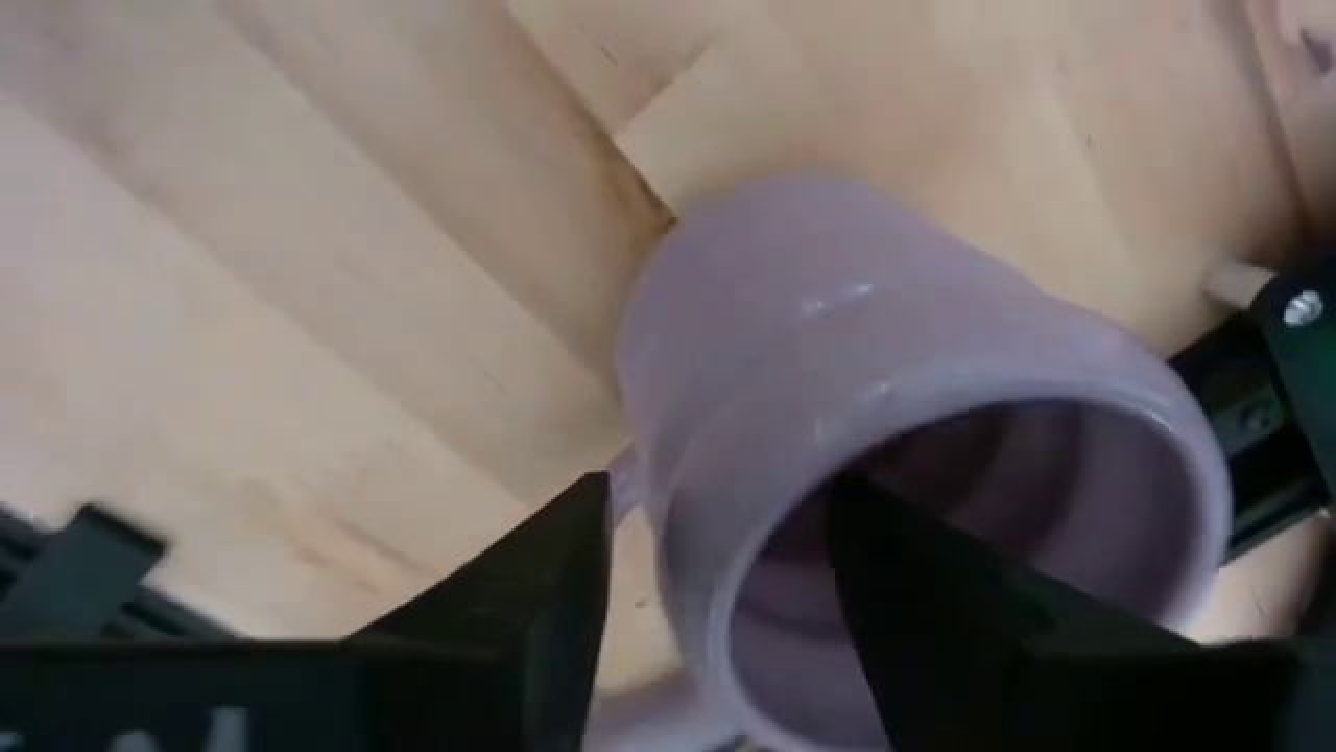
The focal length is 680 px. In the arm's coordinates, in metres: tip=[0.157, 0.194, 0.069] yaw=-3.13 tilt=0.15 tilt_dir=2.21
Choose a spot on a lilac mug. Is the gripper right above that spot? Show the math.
Lilac mug: pixel (948, 377)
Going straight down, the gripper lands at: (728, 494)
Offset right in the image ≈ 0.022 m
Offset up in the image ≈ 0.029 m
Image right, in the arm's axes = (cos(yaw), sin(yaw)) = (cos(-3.13), sin(-3.13)) = (-1.000, -0.012)
Image up, in the arm's axes = (-sin(yaw), cos(yaw)) = (0.012, -1.000)
Move = offset right * image right + offset up * image up = 0.022 * (-1.000, -0.012) + 0.029 * (0.012, -1.000) = (-0.022, -0.029) m
Target = tip + move = (0.157, 0.194) + (-0.022, -0.029) = (0.135, 0.165) m
Length of the move = sqrt((-0.022)^2 + (-0.029)^2) = 0.036 m
Lined up (within 0.02 m)? 0.036 >= 0.02, so no
